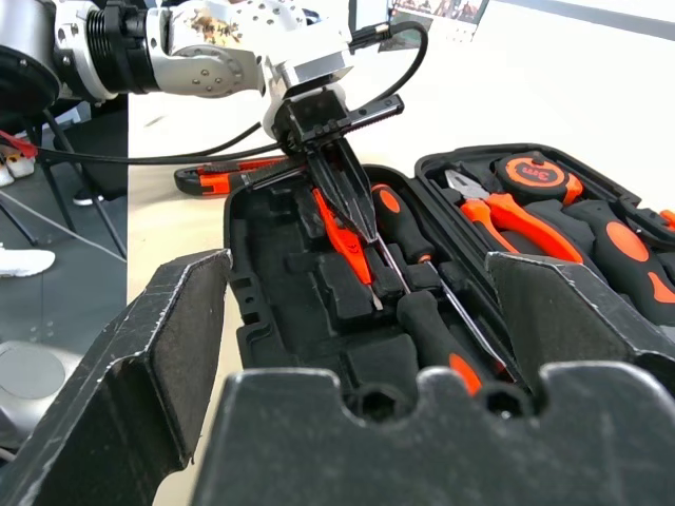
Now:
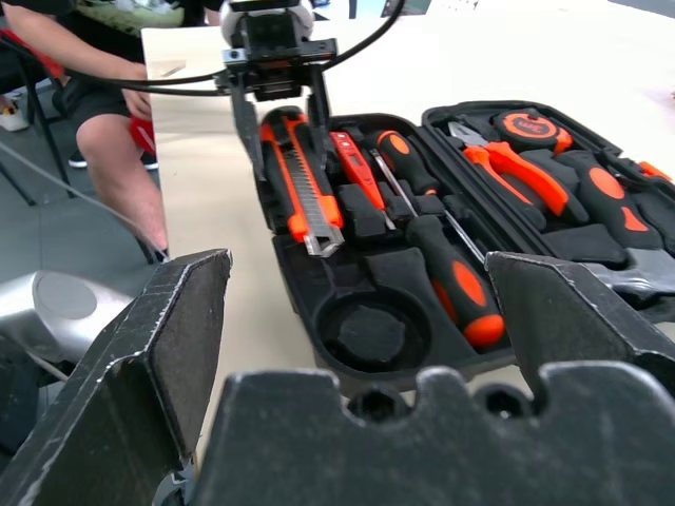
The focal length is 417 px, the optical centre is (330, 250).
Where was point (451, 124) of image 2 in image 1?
[448, 173]
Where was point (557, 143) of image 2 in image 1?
[566, 192]
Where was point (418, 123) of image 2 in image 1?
[410, 175]
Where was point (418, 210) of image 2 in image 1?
[410, 283]
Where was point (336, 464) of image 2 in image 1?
on the gripper
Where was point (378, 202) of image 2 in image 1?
[364, 275]
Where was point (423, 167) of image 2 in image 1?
[416, 227]
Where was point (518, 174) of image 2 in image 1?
[524, 232]
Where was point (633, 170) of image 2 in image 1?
[655, 222]
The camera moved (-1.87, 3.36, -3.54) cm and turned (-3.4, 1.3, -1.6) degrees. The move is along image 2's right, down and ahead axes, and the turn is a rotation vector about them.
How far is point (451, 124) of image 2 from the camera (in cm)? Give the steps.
Same point in image 1: (448, 173)
Lens distortion: small
With the camera's turn undone = (448, 173) rotated by (3.4, -1.3, 1.6) degrees = (442, 151)
Shift in y = 151 - 124 = 27 px
Pixels from centre = 151 - 250 = -99 px
Depth = (focal length * move down - pixels from centre * move ahead) / shift = (417 * 3.36 - (-99) * (-3.54)) / 27 = (1401.12 - 350.46) / 27 = 1050.66 / 27 = 38.9 cm
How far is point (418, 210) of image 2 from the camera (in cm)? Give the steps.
Same point in image 1: (410, 283)
Lens distortion: small
With the camera's turn undone = (410, 283) rotated by (3.4, -1.3, 1.6) degrees = (399, 260)
Shift in y = 260 - 210 = 50 px
Pixels from centre = 260 - 250 = 10 px
Depth = (focal length * move down - pixels from centre * move ahead) / shift = (417 * 3.36 - 10 * (-3.54)) / 50 = (1401.12 - (-35.4)) / 50 = 1436.52 / 50 = 28.7 cm
